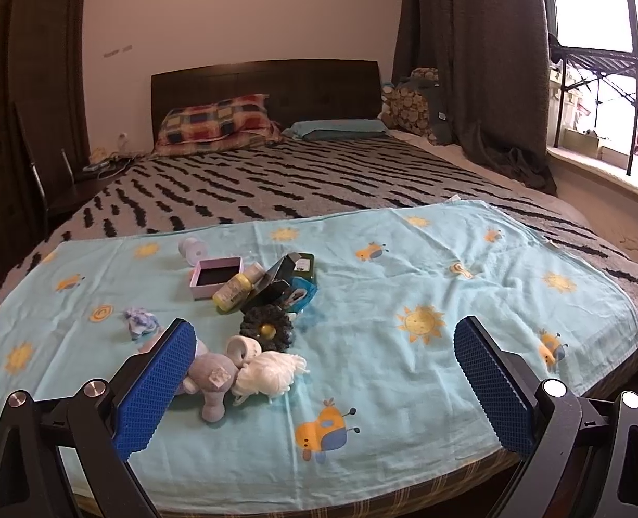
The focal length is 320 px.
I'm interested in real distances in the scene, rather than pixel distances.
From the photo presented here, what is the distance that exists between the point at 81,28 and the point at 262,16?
1.29m

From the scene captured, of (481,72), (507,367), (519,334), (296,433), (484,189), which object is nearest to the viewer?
(507,367)

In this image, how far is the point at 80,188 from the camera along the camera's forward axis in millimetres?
1340

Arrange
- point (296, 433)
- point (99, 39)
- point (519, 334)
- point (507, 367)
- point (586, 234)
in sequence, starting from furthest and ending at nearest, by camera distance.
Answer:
point (99, 39) > point (586, 234) > point (519, 334) > point (296, 433) > point (507, 367)

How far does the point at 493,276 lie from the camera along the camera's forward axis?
0.47 meters

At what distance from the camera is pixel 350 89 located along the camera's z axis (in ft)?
6.06

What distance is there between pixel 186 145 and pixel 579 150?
1.95 metres

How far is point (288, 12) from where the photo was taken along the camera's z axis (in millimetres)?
1579

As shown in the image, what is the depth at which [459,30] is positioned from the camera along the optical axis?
3.692 ft

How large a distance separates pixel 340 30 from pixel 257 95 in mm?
720

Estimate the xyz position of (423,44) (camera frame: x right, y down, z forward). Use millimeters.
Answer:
(670, -1350, 1630)

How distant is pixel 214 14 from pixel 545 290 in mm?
2161

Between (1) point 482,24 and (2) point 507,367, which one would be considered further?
(1) point 482,24

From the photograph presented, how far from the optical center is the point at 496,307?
1.291ft

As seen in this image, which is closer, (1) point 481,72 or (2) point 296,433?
(2) point 296,433

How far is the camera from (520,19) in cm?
80.6

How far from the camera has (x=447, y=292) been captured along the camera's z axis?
1.397 feet

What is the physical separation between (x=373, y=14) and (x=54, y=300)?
7.447 feet

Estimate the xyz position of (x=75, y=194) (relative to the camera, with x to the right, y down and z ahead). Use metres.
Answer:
(-1.239, -0.298, 1.261)

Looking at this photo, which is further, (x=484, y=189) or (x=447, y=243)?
(x=484, y=189)

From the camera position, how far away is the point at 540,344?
0.32 meters

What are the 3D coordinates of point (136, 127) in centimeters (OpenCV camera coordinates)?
(-119.5, -83.1, 170.7)

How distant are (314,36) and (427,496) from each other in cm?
220.4
